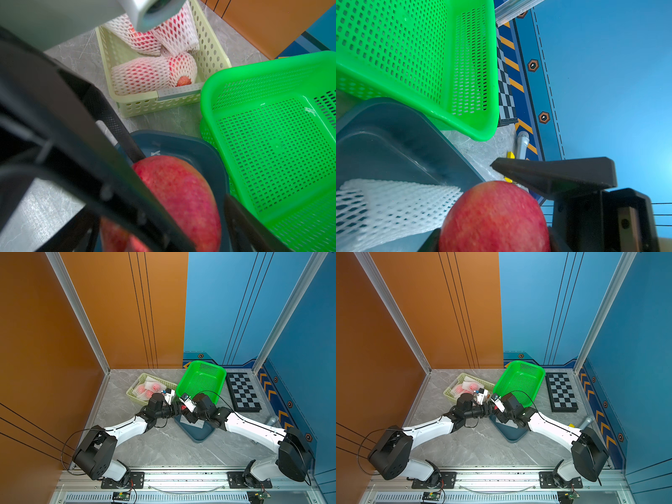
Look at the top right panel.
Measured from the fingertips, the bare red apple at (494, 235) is 2 cm away.
